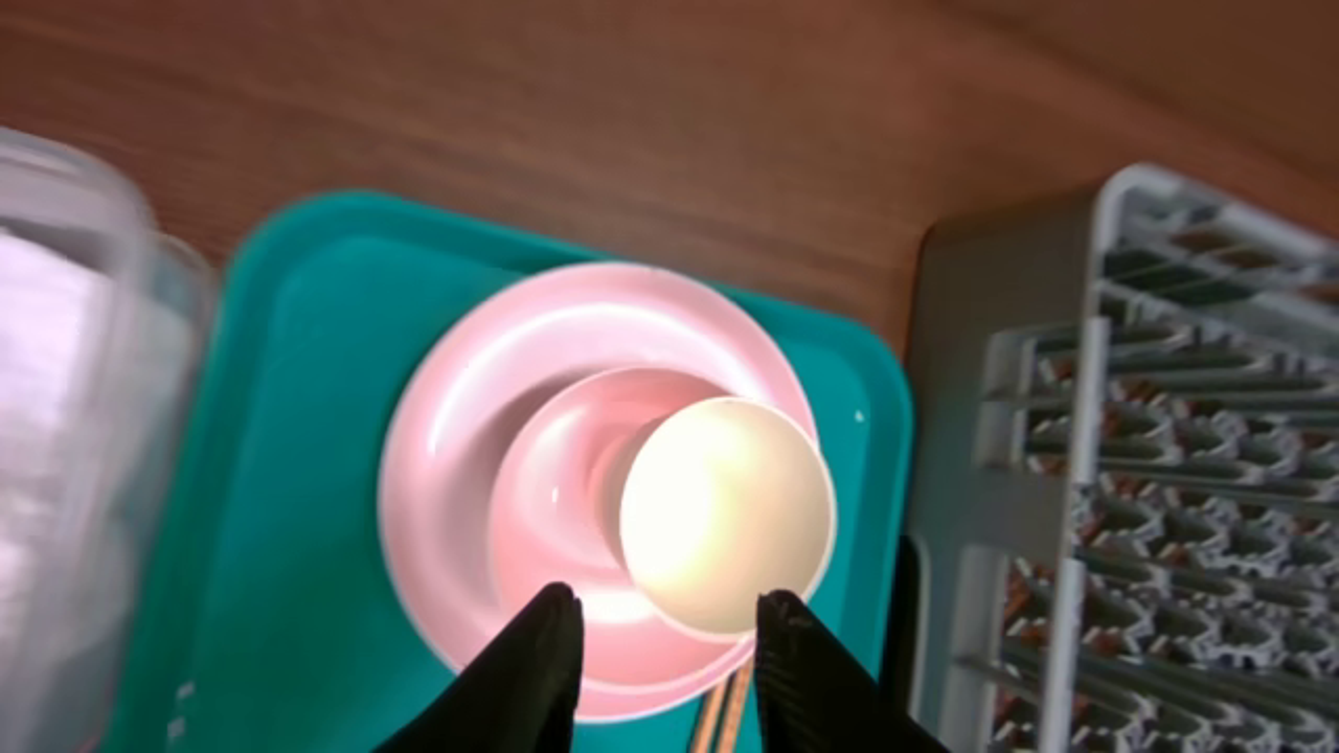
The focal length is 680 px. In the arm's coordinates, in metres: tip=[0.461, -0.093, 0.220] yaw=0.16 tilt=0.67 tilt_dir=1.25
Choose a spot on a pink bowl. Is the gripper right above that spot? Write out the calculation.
Pink bowl: pixel (559, 480)
Where the gripper would land: (506, 516)
Gap right in the picture ≈ 0.021 m
Gap up in the picture ≈ 0.015 m
Picture right, in the arm's axes = (cos(yaw), sin(yaw)) = (cos(0.16), sin(0.16)) = (0.987, 0.159)
Picture up, in the arm's axes = (-sin(yaw), cos(yaw)) = (-0.159, 0.987)
Move = gap right × picture right + gap up × picture up = 0.021 × (0.987, 0.159) + 0.015 × (-0.159, 0.987) = (0.018, 0.018) m
Target = tip + move = (0.461, -0.093) + (0.018, 0.018) = (0.479, -0.075) m
Distance to move = √(0.018² + 0.018²) = 0.025 m
Lined up (within 0.02 m)? 0.025 ≥ 0.02, so no
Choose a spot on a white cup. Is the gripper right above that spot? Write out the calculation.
White cup: pixel (727, 503)
Where the gripper would land: (506, 516)
Gap right in the picture ≈ 0.097 m
Gap up in the picture ≈ 0.005 m
Picture right, in the arm's axes = (cos(yaw), sin(yaw)) = (cos(0.16), sin(0.16)) = (0.987, 0.159)
Picture up, in the arm's axes = (-sin(yaw), cos(yaw)) = (-0.159, 0.987)
Move = gap right × picture right + gap up × picture up = 0.097 × (0.987, 0.159) + 0.005 × (-0.159, 0.987) = (0.095, 0.020) m
Target = tip + move = (0.461, -0.093) + (0.095, 0.020) = (0.556, -0.073) m
Distance to move = √(0.095² + 0.020²) = 0.097 m
Lined up (within 0.02 m)? 0.097 ≥ 0.02, so no
